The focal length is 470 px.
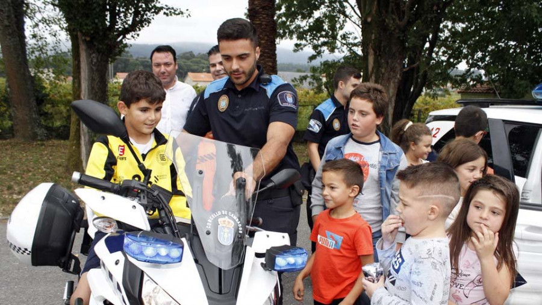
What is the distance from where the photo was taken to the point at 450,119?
14.7 feet

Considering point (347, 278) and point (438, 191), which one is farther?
point (347, 278)

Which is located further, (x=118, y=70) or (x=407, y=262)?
(x=118, y=70)

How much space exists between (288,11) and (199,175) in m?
18.7

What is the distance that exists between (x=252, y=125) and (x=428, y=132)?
6.13 ft

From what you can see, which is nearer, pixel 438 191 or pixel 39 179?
pixel 438 191

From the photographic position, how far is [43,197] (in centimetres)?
264

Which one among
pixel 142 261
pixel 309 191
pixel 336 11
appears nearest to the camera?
pixel 142 261

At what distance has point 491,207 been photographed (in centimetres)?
241

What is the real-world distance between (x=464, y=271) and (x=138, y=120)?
1.95 meters

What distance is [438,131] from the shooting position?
456cm

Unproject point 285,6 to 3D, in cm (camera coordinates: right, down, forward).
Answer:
(60, -621, 1994)

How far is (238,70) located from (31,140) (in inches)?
585

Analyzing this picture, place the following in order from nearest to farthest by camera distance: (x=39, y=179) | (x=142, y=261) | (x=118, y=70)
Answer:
(x=142, y=261), (x=39, y=179), (x=118, y=70)

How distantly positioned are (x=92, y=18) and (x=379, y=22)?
5662 millimetres

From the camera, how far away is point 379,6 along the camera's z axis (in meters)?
9.94

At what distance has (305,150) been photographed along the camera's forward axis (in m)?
15.6

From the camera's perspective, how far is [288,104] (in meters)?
2.95

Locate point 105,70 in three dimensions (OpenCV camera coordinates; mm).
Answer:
(-3291, -1630, 9266)

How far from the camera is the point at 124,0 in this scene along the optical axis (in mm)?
8648

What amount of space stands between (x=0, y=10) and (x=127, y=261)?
49.2 ft

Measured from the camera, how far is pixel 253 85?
3.00 m

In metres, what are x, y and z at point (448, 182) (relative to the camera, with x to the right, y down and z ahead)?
(0.80, 0.14, 2.10)
